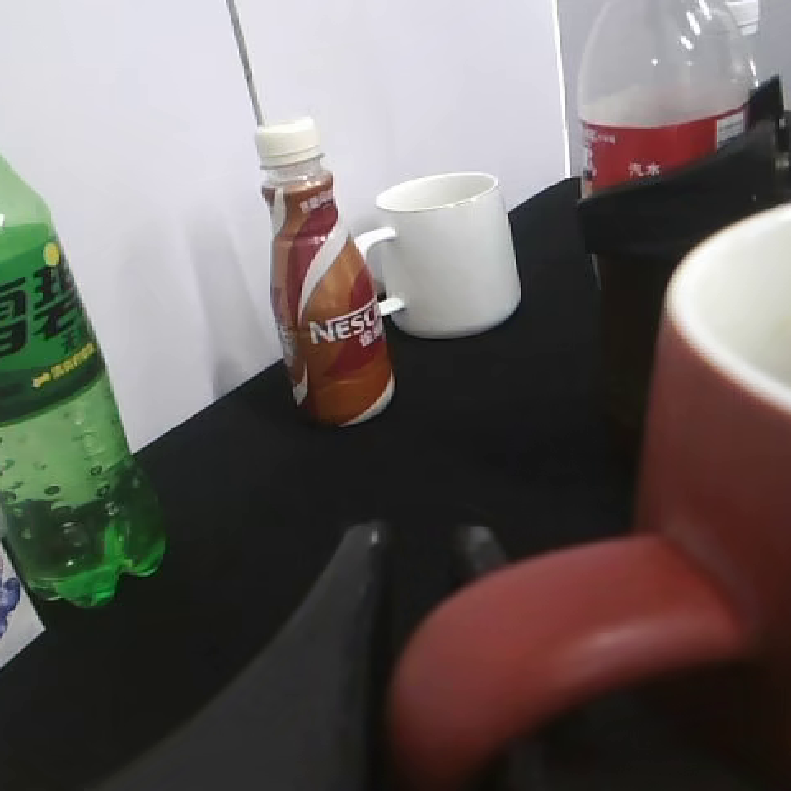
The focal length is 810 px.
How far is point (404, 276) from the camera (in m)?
0.518
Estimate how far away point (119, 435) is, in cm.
33.8
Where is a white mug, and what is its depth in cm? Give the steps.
Position in the image: (450, 267)
Endpoints: (383, 269), (511, 243)
Size in pixels = √((511 - 383)² + (269 - 243)²) = 131 px
Physical size ≈ 8.4 cm
Distance from the camera = focal length × physical size / size in pixels = 810 × 8.4 / 131 = 51.9 cm
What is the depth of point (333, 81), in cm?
54.9
